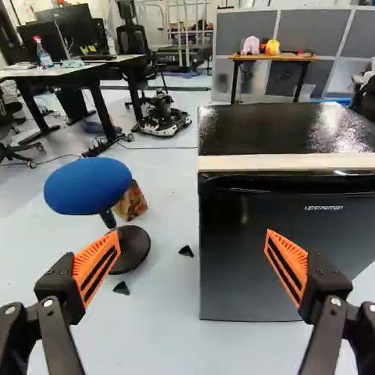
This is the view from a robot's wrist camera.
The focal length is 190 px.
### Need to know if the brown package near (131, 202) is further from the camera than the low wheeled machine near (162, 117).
no

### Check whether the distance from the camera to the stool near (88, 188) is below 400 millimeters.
no

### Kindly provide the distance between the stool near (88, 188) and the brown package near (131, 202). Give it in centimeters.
56.8 centimeters

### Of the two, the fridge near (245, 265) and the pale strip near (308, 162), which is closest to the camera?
the pale strip

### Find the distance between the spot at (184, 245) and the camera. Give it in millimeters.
1128 millimeters

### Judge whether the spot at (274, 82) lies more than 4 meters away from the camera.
no

